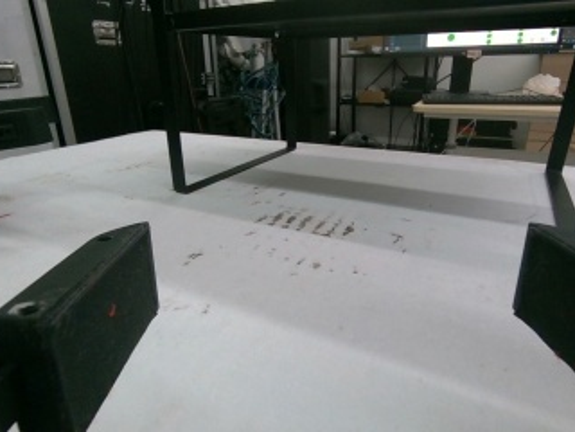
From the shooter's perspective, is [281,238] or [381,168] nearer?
[281,238]

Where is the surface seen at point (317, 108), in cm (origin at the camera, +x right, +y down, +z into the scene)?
(20.5, -72.8, 265.4)

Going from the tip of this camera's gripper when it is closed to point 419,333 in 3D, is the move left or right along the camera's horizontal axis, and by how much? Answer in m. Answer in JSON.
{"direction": "right", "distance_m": 0.045}

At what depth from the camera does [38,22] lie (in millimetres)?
1653

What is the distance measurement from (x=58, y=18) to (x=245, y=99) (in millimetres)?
986

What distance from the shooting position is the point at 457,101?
1.261 metres

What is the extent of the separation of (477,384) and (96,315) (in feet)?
0.434

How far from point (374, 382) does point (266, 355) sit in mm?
44

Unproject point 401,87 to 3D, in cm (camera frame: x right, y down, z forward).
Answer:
(90.0, -101.1, 303.8)

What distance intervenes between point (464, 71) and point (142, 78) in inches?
56.96

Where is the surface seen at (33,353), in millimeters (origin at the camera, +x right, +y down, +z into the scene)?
(-36, 19, 56)

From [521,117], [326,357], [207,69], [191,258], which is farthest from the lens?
[207,69]

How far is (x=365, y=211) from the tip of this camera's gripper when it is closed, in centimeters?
19.7

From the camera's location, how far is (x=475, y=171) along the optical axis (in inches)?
15.65

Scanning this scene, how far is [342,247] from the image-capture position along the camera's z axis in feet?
0.808

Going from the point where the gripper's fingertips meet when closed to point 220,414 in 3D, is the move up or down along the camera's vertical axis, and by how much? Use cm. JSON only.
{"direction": "down", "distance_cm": 6.1}

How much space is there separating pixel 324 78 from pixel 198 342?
2698 mm

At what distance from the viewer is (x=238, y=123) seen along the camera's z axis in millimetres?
2169

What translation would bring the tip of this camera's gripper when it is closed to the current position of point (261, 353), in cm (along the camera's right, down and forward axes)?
(-2.2, 5.0, 4.7)

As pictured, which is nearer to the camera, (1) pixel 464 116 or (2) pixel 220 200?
(2) pixel 220 200

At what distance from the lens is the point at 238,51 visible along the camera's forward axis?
8.356 ft

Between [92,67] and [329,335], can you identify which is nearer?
[329,335]

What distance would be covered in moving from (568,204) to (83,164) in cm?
50.3

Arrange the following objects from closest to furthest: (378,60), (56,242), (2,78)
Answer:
(56,242) < (2,78) < (378,60)

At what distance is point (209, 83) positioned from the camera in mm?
2481

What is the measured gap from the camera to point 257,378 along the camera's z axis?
0.147m

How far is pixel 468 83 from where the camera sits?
61.36 inches
